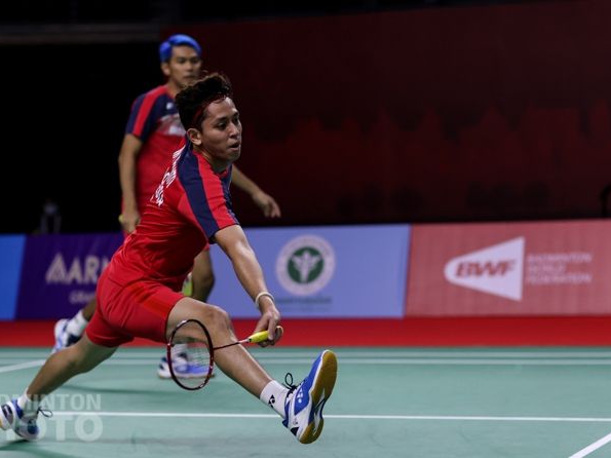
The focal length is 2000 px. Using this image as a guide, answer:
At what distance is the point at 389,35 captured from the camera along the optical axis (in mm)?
27363

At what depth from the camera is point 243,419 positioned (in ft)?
27.9

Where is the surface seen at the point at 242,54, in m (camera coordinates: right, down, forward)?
(-0.89, -2.47, 28.31)

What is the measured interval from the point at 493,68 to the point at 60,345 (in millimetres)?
16455

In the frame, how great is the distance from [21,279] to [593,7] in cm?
956

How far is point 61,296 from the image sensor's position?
773 inches

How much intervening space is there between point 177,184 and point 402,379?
14.0 feet

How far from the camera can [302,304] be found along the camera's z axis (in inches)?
721

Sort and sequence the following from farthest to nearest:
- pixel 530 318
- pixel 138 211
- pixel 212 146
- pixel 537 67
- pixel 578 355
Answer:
pixel 537 67, pixel 530 318, pixel 578 355, pixel 138 211, pixel 212 146

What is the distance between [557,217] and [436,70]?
2627 millimetres

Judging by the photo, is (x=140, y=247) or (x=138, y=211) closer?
(x=140, y=247)

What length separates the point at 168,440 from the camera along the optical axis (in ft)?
25.3

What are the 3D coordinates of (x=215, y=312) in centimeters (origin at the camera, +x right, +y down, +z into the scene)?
(-30, 28, 664)

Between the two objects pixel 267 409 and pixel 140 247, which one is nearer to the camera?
pixel 140 247

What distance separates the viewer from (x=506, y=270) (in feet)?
58.3

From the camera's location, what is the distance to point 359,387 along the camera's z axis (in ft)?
33.7

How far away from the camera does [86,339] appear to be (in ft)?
24.3

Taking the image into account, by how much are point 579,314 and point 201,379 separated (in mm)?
8080

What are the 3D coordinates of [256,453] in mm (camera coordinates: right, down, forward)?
(-176, 800, 7119)

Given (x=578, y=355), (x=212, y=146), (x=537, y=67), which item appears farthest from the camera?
(x=537, y=67)

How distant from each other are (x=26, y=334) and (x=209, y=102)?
1070 centimetres

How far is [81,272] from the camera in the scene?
19526 millimetres

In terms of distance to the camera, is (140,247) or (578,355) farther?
(578,355)
